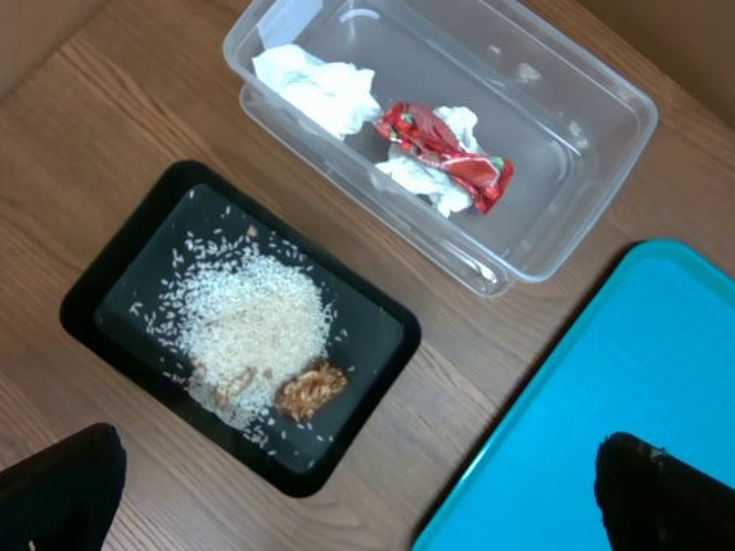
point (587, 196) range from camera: 16.6 in.
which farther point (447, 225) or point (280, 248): Point (280, 248).
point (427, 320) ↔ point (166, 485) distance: 10.9 in.
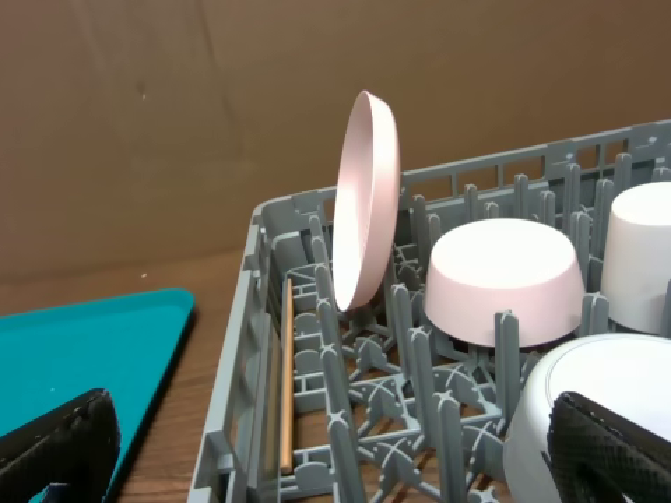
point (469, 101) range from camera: 21.9 in.
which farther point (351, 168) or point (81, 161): Point (81, 161).
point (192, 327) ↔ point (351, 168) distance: 9.3 in.
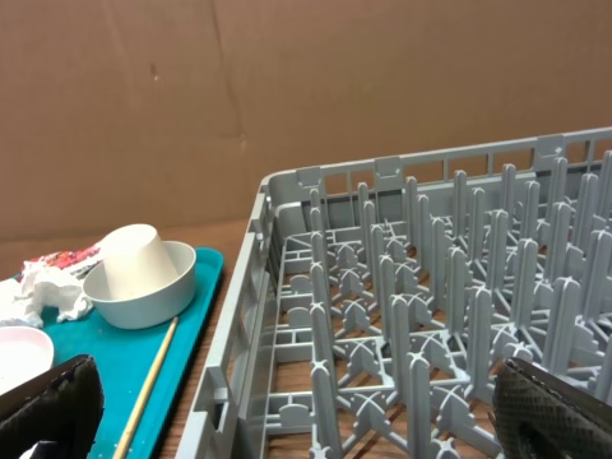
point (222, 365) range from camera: 8.1 in.
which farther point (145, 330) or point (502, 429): Point (145, 330).
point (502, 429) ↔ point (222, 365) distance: 5.6 in.
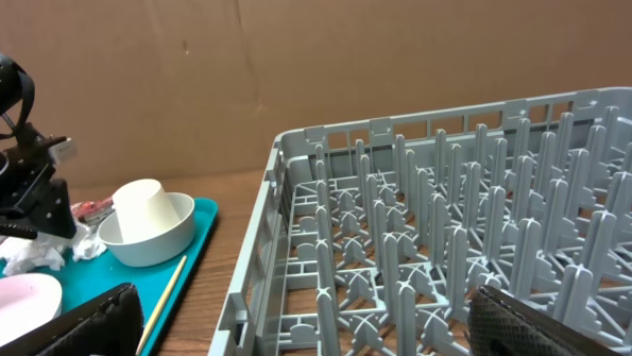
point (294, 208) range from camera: 18.2 in.
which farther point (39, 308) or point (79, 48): Point (79, 48).
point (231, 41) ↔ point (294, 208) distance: 11.7 in.
